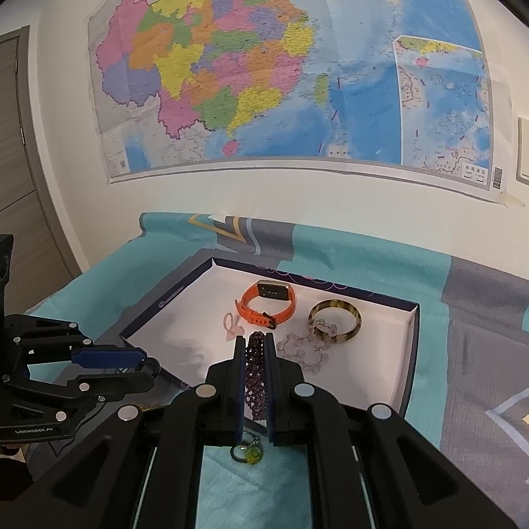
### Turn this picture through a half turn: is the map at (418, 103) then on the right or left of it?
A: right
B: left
B

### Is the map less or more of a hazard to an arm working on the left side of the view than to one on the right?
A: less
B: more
A

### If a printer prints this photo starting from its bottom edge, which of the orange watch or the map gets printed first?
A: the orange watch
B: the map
A

